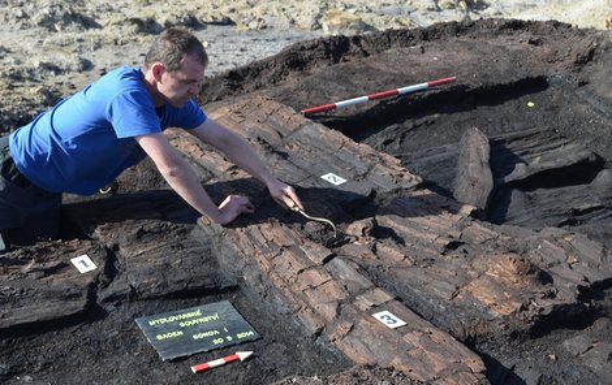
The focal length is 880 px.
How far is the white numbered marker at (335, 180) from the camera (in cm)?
576.2
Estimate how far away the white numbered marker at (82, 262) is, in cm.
472.3
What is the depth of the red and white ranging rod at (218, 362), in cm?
410.9
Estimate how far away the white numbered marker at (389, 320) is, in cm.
426.6
